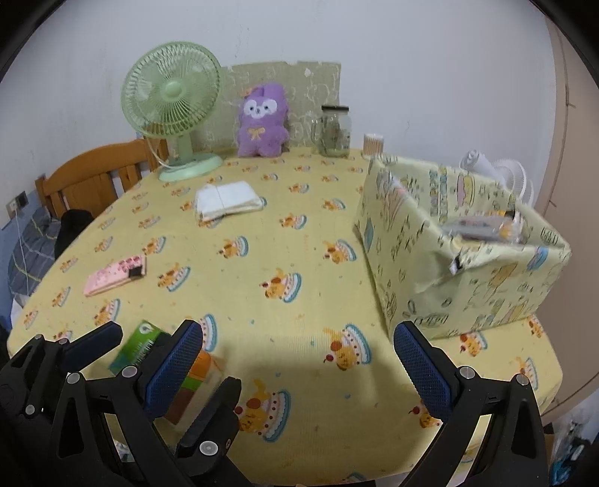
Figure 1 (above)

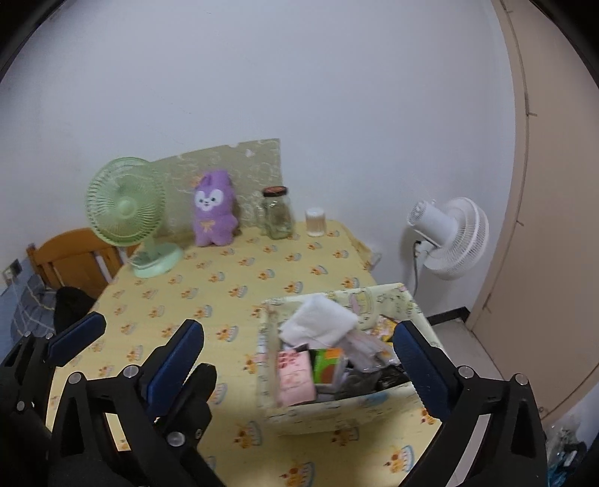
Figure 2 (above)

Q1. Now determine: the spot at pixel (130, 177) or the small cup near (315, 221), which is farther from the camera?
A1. small cup near (315, 221)

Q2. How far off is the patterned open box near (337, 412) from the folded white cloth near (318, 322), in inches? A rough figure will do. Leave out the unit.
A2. 5

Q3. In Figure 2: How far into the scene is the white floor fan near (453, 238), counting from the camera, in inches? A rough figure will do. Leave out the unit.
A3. 24

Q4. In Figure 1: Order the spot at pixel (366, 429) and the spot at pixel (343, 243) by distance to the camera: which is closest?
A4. spot at pixel (366, 429)

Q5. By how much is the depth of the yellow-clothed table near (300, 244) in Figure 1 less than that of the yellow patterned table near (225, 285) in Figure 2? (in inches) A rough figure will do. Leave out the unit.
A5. 9

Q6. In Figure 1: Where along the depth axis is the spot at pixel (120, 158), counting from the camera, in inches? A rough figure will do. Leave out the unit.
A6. 24

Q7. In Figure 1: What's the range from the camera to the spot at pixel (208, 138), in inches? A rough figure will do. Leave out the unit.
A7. 25

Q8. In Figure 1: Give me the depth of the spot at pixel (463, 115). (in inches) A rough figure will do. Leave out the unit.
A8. 21

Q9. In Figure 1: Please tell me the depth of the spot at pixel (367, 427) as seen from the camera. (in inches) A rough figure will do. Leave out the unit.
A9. 4

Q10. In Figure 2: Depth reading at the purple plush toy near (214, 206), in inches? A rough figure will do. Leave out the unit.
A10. 24

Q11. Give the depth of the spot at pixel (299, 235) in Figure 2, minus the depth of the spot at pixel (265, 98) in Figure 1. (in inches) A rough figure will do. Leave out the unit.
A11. 7

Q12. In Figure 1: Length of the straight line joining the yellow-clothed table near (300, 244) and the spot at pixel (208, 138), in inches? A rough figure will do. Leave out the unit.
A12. 23

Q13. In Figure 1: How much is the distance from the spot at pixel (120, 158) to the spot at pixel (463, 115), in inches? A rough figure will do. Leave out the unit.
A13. 48

